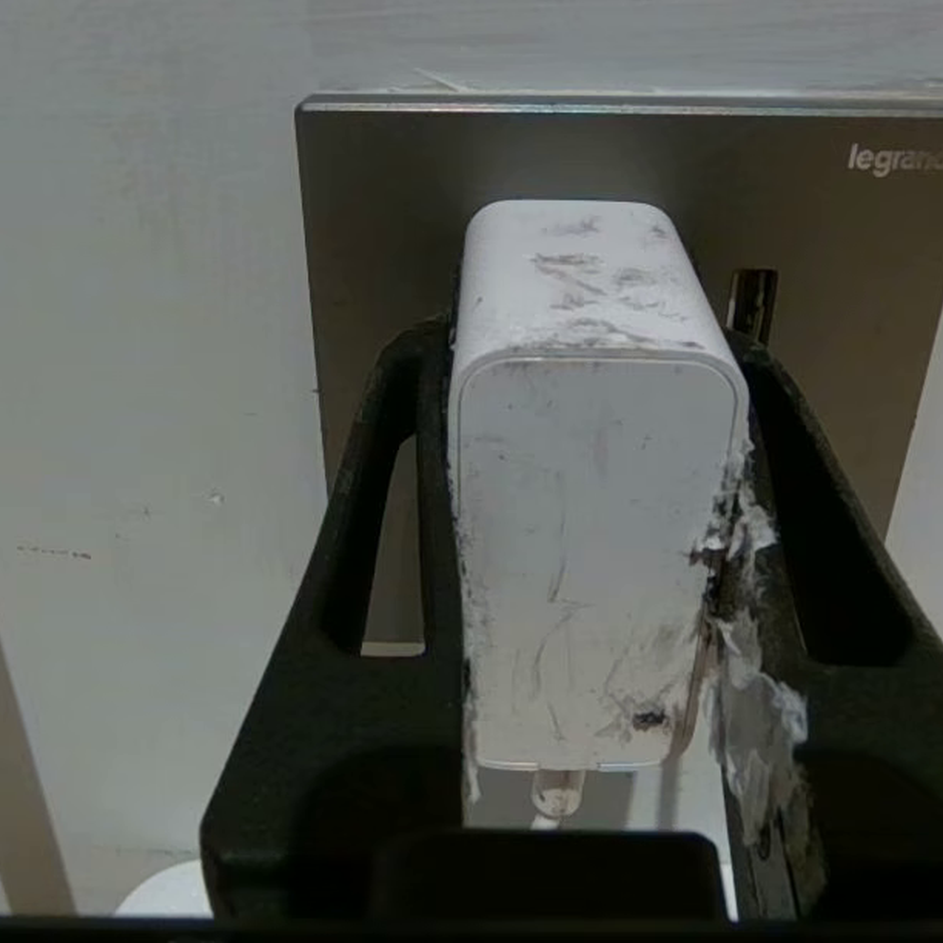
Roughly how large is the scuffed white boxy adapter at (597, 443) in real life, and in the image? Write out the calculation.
Actual size ≈ 7.1 cm
Endpoints: (597, 201), (597, 769)
Apparent size = 769 - 201 = 568 px
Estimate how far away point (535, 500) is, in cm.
10.3
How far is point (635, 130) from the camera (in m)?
0.13
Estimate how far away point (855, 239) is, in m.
0.14
